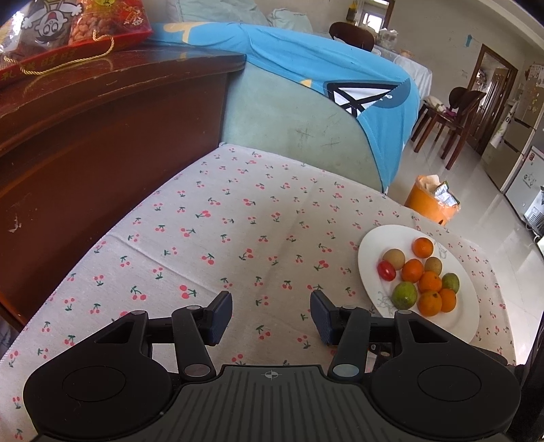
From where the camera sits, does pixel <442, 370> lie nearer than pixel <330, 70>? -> yes
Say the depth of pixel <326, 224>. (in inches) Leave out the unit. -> 13
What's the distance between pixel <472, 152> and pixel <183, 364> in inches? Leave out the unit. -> 184
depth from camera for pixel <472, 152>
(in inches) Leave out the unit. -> 120
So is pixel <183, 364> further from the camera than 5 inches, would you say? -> no
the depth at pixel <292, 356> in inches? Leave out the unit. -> 8
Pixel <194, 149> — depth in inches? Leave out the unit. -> 15
